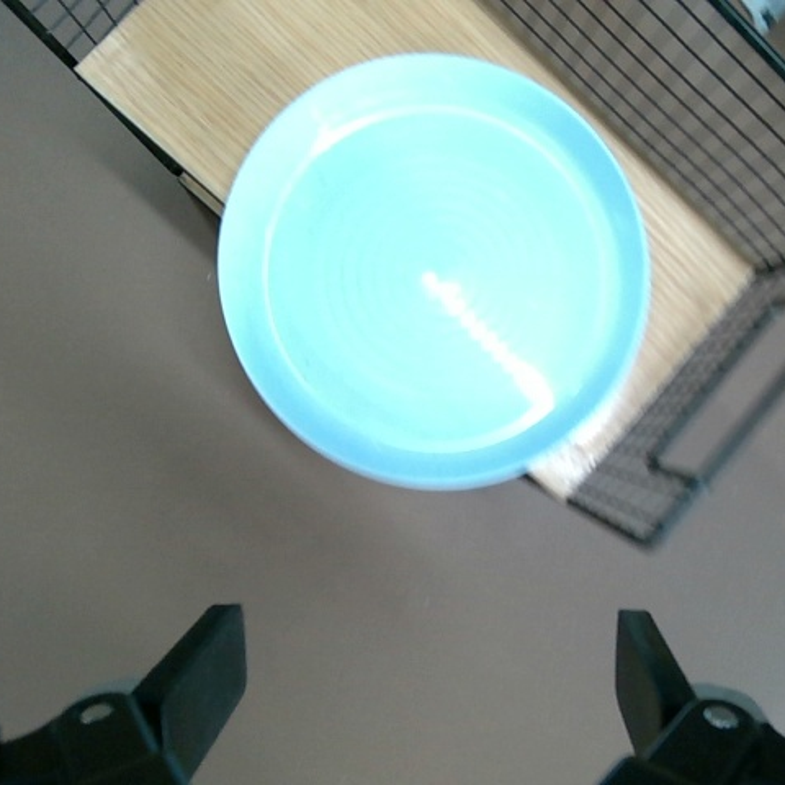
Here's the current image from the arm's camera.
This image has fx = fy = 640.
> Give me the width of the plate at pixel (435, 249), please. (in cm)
18.2cm
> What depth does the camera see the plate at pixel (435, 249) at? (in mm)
286mm
